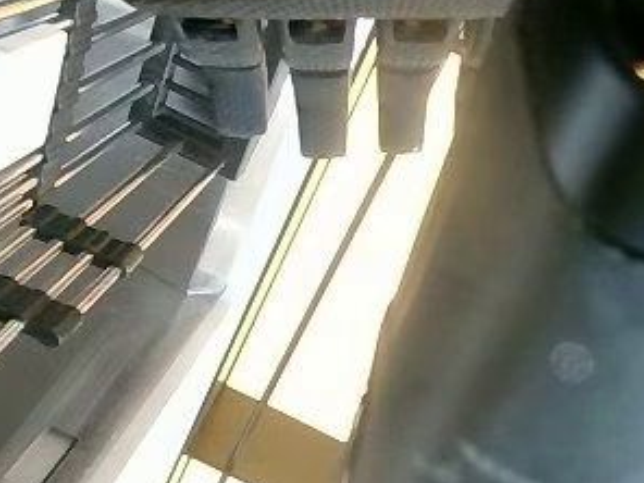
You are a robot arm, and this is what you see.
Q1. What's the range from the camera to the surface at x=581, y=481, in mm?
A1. 60

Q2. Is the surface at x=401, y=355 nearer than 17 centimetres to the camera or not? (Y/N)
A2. Y

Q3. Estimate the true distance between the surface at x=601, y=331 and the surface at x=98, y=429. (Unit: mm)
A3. 468

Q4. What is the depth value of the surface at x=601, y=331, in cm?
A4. 5

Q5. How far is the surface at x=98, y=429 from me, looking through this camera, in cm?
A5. 47

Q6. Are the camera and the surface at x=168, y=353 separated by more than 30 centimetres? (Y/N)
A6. Y

